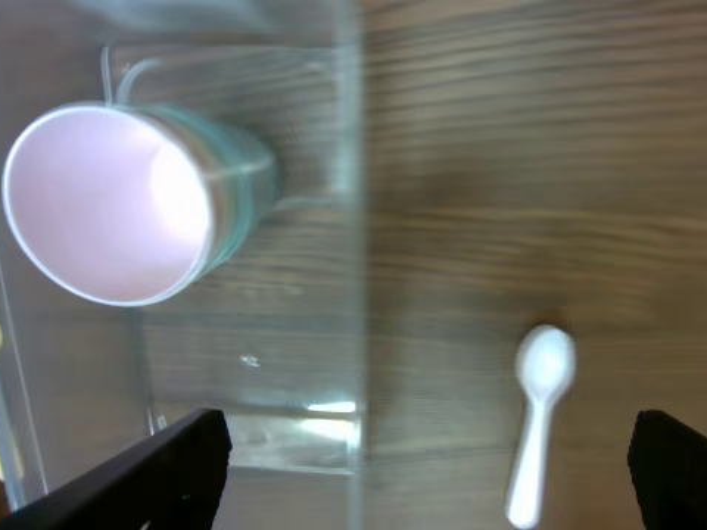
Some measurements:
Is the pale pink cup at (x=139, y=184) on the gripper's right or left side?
left

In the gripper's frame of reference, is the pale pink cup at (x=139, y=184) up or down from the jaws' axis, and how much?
up 0.9 in

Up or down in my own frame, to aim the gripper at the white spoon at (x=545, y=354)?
down

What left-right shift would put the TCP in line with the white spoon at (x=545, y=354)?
right 3.1 in

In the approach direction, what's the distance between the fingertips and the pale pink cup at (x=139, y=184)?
4.1 in

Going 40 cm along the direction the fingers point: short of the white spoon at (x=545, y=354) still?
no

